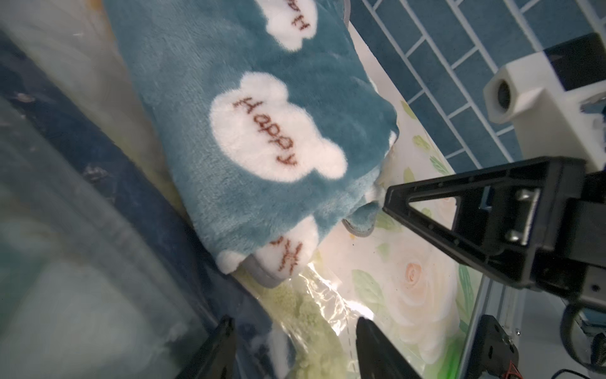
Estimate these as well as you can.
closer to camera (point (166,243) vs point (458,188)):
point (166,243)
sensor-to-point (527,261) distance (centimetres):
10.7
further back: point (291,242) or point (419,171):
point (419,171)
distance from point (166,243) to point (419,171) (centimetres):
32.9
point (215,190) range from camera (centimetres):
10.8
